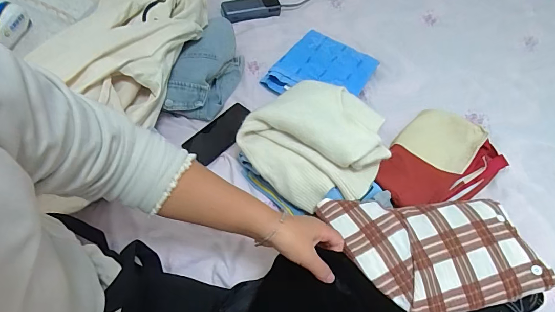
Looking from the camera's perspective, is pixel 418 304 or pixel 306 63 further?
pixel 306 63

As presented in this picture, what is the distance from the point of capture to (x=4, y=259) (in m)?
0.198

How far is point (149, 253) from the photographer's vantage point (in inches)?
22.31

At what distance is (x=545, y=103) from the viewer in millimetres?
820

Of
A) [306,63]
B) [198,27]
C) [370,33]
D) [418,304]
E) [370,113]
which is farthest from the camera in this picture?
[370,33]

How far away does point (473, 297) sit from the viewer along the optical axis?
0.475 metres

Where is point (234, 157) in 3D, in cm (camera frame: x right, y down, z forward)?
(-8.6, 0.3, 70.0)

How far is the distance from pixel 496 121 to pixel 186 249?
27.95 inches

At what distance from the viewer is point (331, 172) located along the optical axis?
0.593 m

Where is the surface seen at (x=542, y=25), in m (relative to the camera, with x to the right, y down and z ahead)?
(0.738, -0.364, 0.972)

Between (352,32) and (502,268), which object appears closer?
(502,268)

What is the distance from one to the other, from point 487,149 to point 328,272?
1.457ft

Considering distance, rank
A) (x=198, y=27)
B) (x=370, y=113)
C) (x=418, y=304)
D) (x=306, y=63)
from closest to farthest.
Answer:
1. (x=418, y=304)
2. (x=370, y=113)
3. (x=198, y=27)
4. (x=306, y=63)

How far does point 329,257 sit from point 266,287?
96 millimetres

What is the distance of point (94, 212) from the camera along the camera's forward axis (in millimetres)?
640

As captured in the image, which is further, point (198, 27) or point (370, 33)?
point (370, 33)

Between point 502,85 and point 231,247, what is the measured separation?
74.7 centimetres

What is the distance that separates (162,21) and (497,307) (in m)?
0.756

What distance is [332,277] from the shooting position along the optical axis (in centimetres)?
44.9

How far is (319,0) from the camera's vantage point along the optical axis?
3.323 ft

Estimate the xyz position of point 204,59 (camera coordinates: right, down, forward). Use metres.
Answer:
(-0.159, -0.211, 0.758)

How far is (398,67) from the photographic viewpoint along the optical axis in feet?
2.838

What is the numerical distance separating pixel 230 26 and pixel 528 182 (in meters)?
0.727
